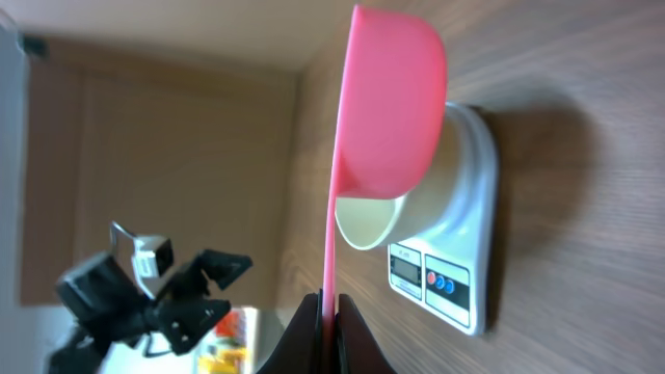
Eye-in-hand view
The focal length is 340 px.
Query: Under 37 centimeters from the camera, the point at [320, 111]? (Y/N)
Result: N
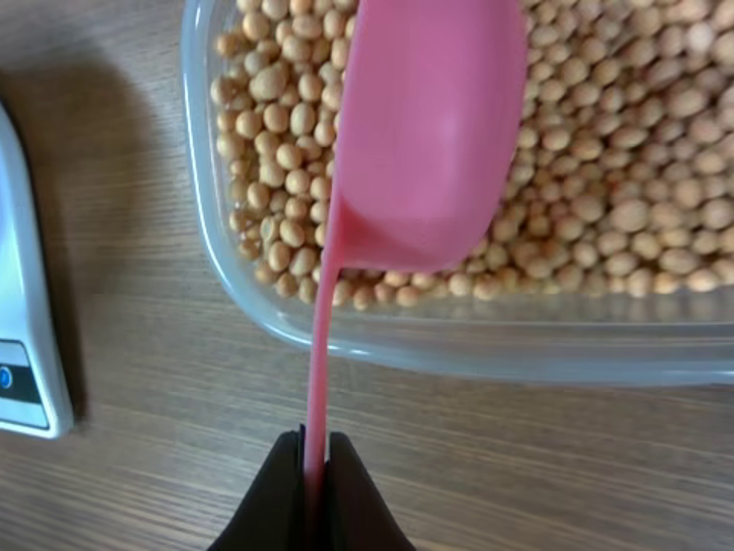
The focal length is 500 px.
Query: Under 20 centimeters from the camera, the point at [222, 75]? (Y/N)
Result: Y
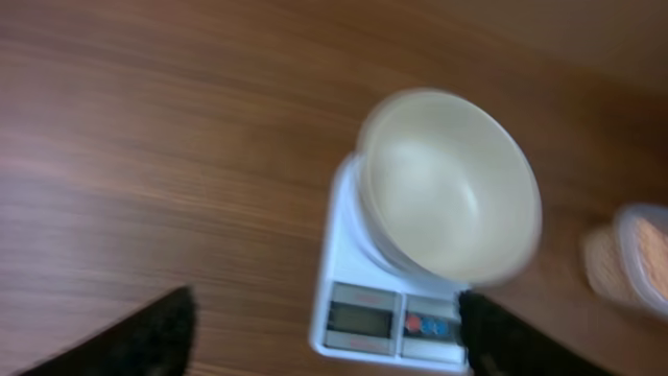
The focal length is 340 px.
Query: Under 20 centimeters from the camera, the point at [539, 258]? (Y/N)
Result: N
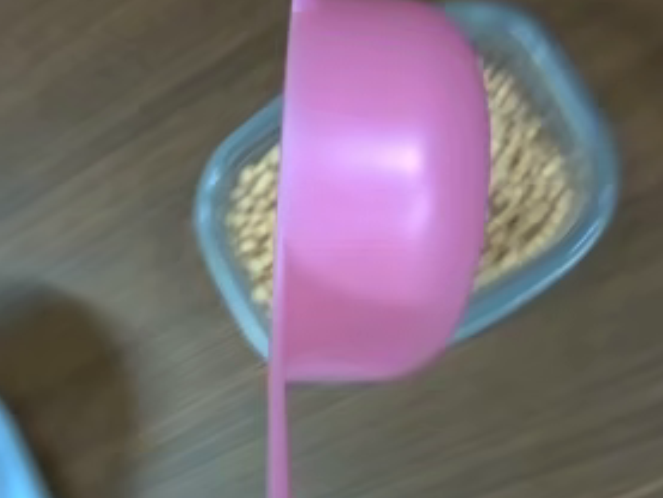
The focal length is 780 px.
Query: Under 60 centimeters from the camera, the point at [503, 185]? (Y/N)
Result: Y
